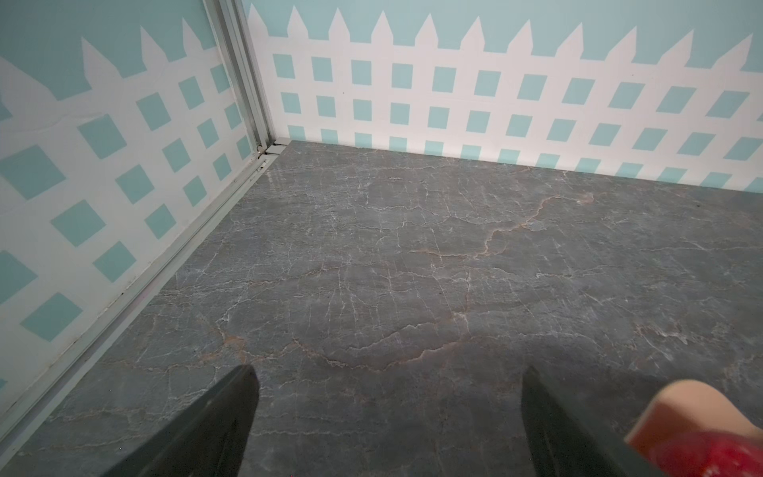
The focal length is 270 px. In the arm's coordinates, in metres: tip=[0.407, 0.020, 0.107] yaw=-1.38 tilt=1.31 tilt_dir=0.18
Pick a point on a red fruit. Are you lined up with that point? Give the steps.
Red fruit: pixel (698, 454)
Going straight down, the gripper lands at: (379, 452)
Error right in the image ≈ 0.104 m
Error up in the image ≈ -0.018 m
Image right, in the arm's axes = (cos(yaw), sin(yaw)) = (cos(-1.38), sin(-1.38)) = (0.190, -0.982)
Image up, in the arm's axes = (-sin(yaw), cos(yaw)) = (0.982, 0.190)
Move = error right · image right + error up · image up = 0.104 · (0.190, -0.982) + (-0.018) · (0.982, 0.190) = (0.002, -0.106) m
Target = tip + move = (0.407, 0.020) + (0.002, -0.106) = (0.409, -0.086) m
Length of the move = √(0.002² + (-0.106)²) = 0.106 m
Lined up (within 0.02 m)? 0.106 ≥ 0.02, so no
